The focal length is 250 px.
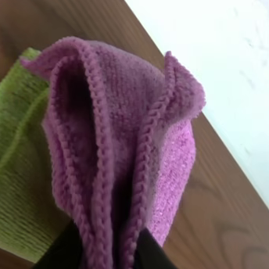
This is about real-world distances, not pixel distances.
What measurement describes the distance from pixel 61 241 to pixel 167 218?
0.116 meters

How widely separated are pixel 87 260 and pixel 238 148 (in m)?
0.365

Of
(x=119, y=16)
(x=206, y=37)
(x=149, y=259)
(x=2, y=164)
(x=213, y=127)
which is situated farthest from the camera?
(x=213, y=127)

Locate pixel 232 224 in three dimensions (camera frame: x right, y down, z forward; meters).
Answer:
(0.141, 0.132, 0.388)

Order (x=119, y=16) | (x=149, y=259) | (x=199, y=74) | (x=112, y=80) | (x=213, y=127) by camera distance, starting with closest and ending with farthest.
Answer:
(x=149, y=259) → (x=112, y=80) → (x=119, y=16) → (x=199, y=74) → (x=213, y=127)

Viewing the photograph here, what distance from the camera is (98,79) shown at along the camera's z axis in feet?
0.276

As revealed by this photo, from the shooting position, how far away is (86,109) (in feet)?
0.303

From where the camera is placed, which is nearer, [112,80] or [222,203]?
[112,80]

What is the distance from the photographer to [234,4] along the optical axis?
0.243m

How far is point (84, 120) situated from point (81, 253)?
0.044m

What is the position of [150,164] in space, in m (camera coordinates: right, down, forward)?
(0.005, 0.010, 0.082)

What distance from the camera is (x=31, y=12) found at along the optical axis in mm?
176

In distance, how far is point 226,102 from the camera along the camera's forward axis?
0.330 meters

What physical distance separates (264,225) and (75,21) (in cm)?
46.0

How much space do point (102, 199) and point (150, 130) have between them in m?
0.028

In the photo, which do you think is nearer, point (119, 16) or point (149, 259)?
point (149, 259)

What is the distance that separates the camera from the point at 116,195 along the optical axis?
3.00 inches

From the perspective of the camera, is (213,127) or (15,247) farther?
(213,127)

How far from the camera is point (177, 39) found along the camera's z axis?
27.6 cm

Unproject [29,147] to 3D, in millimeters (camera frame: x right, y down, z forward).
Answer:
(-54, 7, 125)

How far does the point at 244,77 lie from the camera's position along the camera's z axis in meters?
0.300

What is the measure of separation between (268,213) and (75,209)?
495mm

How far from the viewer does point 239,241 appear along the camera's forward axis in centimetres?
40.2
